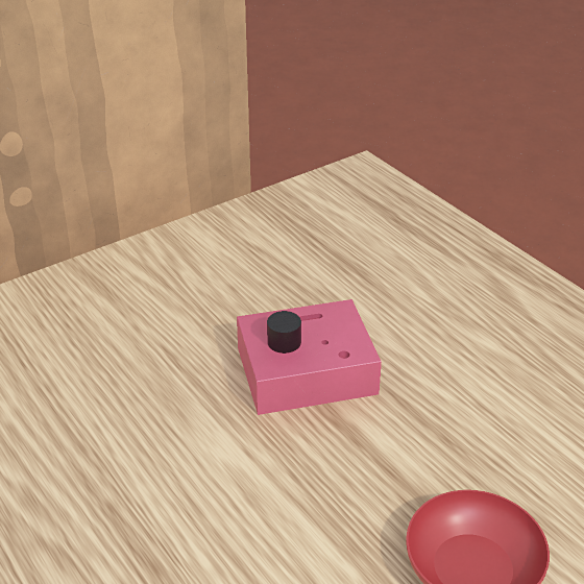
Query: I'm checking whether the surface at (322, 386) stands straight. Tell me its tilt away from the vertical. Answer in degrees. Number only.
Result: 0
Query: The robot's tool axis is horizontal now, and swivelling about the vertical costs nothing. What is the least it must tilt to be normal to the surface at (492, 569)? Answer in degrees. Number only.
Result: 90
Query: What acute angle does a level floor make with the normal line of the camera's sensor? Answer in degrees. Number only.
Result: 38
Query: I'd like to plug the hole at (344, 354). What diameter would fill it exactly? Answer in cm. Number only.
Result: 1
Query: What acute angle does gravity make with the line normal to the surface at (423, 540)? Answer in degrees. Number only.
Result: 38
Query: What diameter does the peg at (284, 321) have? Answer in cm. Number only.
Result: 3
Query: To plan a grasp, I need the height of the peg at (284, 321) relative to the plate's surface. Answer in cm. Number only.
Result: 2
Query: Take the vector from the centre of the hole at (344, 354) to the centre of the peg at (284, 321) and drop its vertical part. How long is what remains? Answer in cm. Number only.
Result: 5
